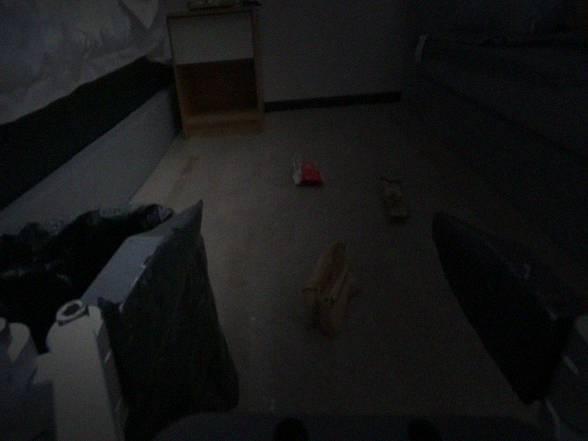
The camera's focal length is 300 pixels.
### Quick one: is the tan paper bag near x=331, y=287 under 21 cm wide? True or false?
True.

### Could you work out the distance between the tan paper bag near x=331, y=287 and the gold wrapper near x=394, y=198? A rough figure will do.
approx 43 cm

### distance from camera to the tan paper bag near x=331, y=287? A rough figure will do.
Roughly 63 cm from the viewpoint.

